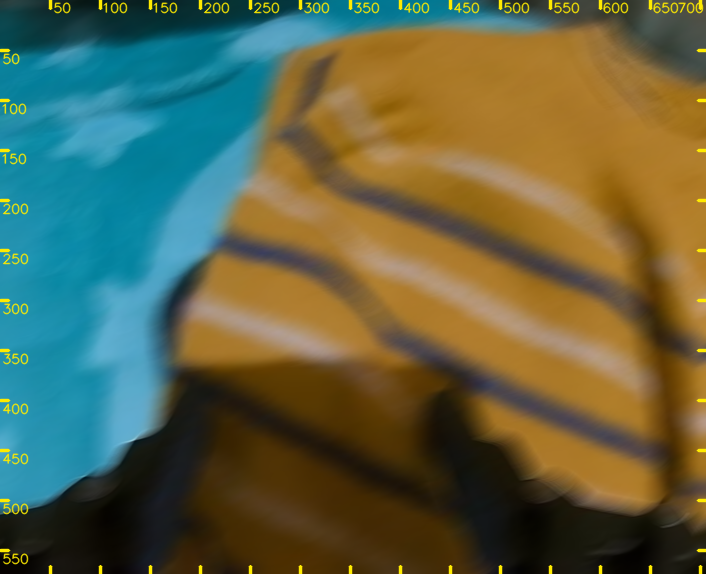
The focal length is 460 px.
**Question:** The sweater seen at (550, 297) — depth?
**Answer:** 5.2 inches.

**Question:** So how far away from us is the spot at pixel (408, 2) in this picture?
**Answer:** 8.9 inches.

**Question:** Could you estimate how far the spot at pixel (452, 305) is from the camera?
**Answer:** 5.3 inches.

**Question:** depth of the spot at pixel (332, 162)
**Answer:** 5.9 inches.

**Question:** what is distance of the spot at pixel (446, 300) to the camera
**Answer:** 5.3 inches.

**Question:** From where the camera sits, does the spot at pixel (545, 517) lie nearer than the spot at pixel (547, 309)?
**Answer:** Yes.

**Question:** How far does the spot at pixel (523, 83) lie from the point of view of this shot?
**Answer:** 6.9 inches.

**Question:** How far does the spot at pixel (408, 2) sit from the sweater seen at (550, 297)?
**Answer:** 7.6 inches.

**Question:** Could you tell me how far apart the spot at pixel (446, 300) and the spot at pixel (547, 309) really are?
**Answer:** 1.3 inches.

